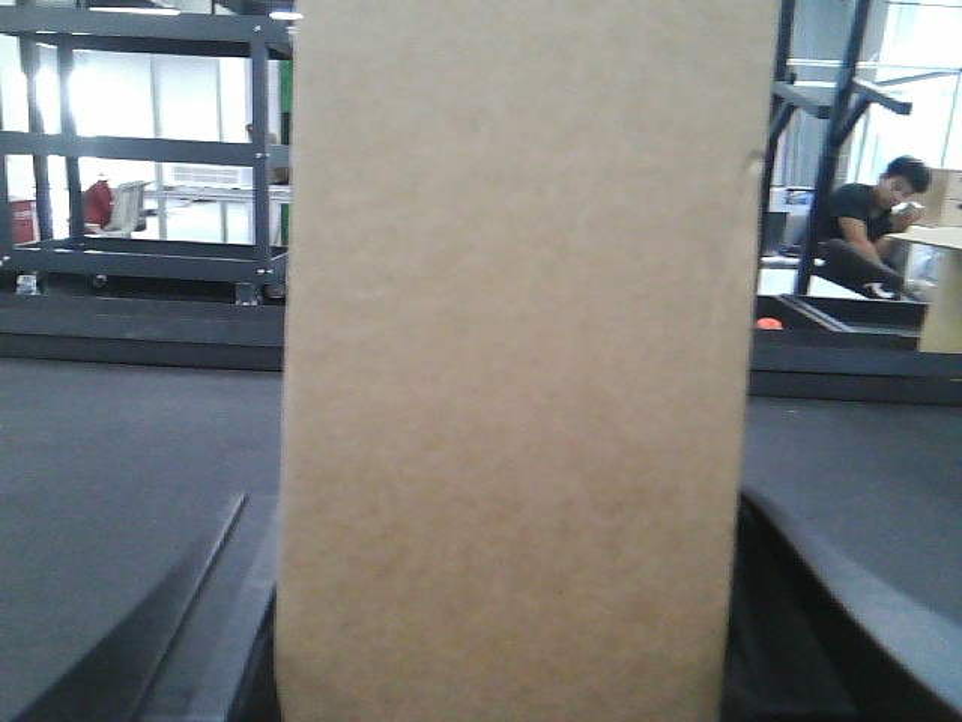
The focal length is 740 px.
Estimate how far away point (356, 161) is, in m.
0.083
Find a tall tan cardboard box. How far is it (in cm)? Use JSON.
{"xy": [526, 191], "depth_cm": 8.3}
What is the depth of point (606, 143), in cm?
8.3
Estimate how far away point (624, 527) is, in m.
0.088
